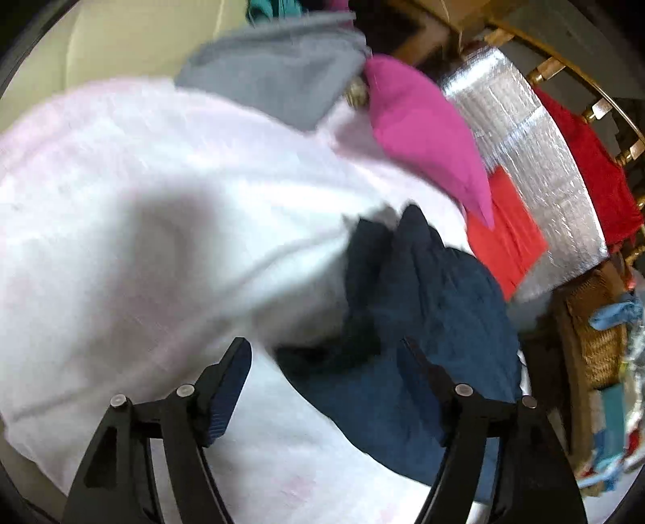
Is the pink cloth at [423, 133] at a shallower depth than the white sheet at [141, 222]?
no

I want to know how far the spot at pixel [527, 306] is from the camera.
902 mm

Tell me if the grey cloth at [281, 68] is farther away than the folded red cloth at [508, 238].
no

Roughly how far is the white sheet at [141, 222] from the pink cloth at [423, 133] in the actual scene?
404 mm

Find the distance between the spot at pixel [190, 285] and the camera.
160 mm

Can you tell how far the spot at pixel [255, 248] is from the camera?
207 mm

